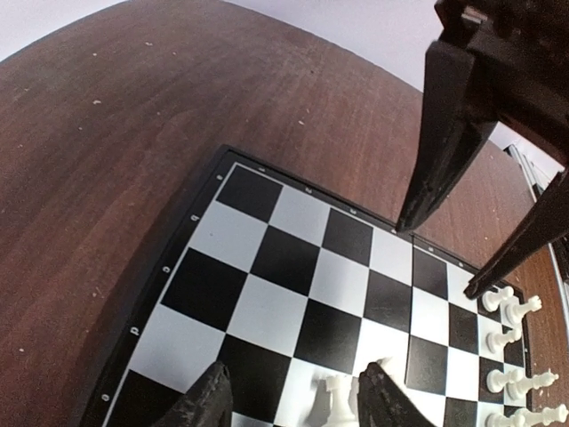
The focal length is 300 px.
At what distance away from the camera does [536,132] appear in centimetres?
9.6

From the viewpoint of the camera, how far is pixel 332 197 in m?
0.19

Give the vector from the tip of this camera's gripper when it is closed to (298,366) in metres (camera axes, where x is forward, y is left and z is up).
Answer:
(0.031, -0.001, -0.012)

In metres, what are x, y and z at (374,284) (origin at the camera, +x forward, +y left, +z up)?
(0.163, -0.046, -0.035)

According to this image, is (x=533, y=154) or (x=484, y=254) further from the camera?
(x=533, y=154)

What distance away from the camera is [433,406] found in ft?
0.43

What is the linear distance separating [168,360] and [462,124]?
147 millimetres

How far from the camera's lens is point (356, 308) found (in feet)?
0.49

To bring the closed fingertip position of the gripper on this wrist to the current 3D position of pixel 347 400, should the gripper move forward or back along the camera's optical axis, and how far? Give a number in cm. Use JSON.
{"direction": "forward", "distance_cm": 2.7}

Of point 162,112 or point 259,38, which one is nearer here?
point 162,112

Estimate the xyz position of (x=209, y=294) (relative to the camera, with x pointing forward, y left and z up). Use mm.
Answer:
(129, 38, -33)

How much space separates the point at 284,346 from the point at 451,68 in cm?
13.0

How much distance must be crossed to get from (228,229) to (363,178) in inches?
5.17

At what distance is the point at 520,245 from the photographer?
0.08 metres

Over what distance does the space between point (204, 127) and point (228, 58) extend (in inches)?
4.85

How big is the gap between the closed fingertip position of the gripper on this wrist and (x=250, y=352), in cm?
3.4

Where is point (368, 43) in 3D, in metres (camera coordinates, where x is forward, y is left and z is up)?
(0.411, -0.121, 0.285)

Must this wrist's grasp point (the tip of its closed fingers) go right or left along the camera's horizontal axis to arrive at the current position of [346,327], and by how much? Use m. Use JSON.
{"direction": "right", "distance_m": 0.026}

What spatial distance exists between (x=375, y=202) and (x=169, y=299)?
16.6cm

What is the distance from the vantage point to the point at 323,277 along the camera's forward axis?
154 mm

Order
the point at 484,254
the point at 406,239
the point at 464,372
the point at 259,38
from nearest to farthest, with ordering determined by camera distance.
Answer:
the point at 464,372
the point at 406,239
the point at 484,254
the point at 259,38

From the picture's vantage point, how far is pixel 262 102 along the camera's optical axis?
0.818ft

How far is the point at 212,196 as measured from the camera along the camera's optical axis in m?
0.16

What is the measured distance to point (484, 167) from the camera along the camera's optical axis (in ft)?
1.17

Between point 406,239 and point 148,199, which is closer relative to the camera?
point 148,199

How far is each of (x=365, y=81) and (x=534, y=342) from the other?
1.195 ft

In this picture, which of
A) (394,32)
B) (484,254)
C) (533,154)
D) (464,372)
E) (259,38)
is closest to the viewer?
(464,372)
